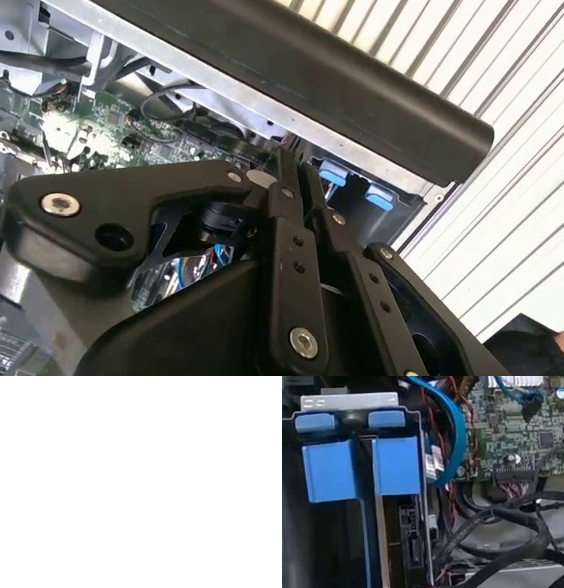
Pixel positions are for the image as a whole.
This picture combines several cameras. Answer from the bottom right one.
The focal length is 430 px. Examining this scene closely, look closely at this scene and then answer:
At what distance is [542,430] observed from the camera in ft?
1.15

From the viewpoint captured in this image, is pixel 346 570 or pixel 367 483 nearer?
pixel 367 483

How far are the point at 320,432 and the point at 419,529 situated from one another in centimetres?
6.4

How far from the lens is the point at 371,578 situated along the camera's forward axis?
235 millimetres

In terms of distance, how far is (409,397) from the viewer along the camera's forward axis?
282mm

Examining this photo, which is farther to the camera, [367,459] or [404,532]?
[367,459]

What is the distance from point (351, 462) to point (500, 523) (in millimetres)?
183

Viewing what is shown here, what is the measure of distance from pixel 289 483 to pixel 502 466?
18.0 centimetres

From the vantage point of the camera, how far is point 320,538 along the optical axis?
288mm

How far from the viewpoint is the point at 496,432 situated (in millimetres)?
346

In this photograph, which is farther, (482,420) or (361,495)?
(482,420)

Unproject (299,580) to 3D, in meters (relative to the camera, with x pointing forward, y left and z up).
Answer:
(0.233, 0.067, -0.054)

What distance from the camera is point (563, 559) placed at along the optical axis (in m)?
0.27

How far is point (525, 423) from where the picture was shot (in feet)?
1.15

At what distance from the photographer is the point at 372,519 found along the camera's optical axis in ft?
0.75

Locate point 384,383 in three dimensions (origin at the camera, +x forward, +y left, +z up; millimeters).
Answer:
(338, 29, 74)

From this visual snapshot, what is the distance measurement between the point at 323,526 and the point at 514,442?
16.3 centimetres

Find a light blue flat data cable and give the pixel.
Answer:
[458,437]
